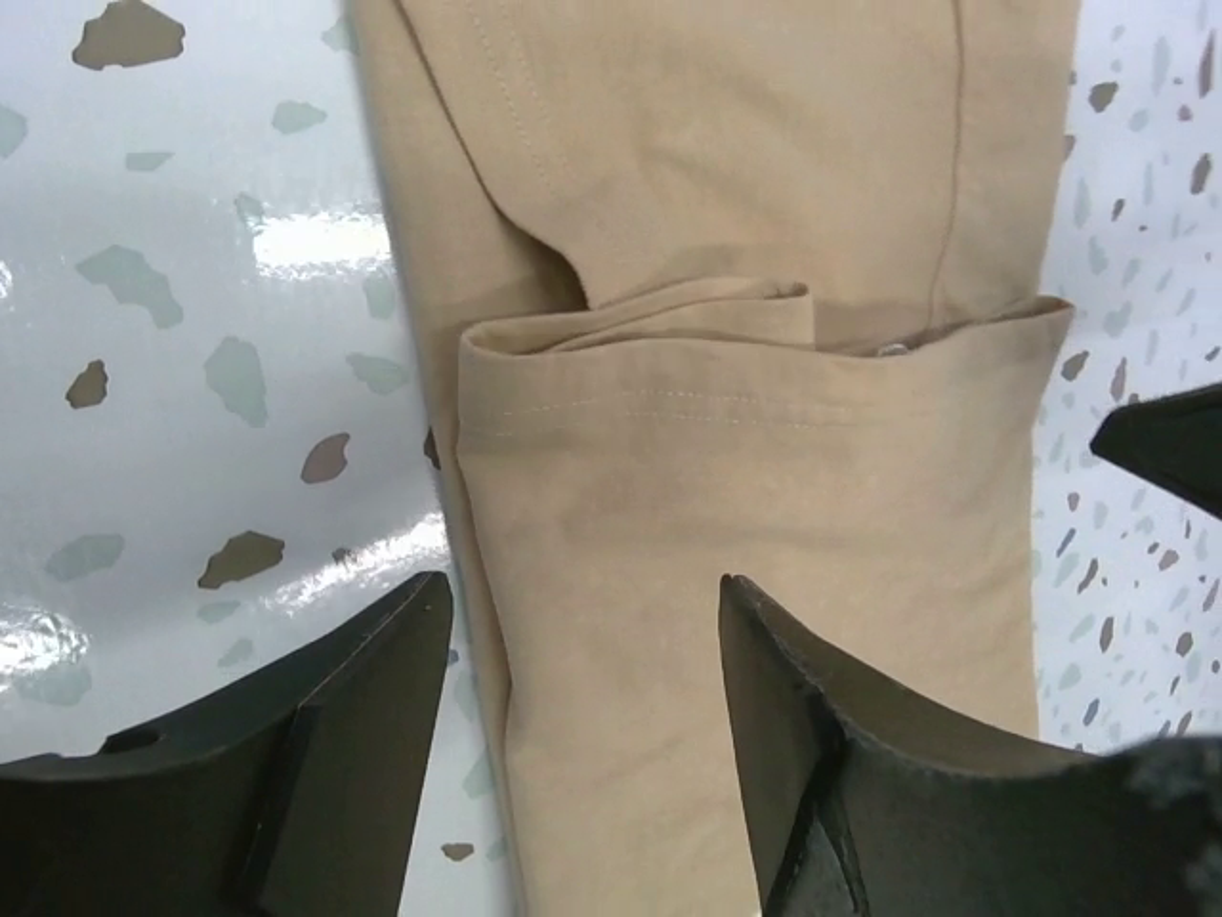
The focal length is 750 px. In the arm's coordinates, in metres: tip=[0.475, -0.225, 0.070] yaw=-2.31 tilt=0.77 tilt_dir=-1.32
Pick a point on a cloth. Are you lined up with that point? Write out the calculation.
Cloth: at (726, 440)
Spot straight below the gripper: (495, 521)
Offset right in the image ≈ 0.064 m
Offset up in the image ≈ 0.018 m
Image right, in the arm's axes = (cos(yaw), sin(yaw)) = (cos(-2.31), sin(-2.31)) = (-0.674, -0.739)
Image up, in the arm's axes = (-sin(yaw), cos(yaw)) = (0.739, -0.674)
Move = offset right × image right + offset up × image up = 0.064 × (-0.674, -0.739) + 0.018 × (0.739, -0.674) = (-0.030, -0.059) m
Target = tip + move = (0.475, -0.225) + (-0.030, -0.059) = (0.445, -0.284) m
Distance to move = √((-0.030)² + (-0.059)²) = 0.066 m
Lined up (within 0.02 m)? 0.066 ≥ 0.02, so no
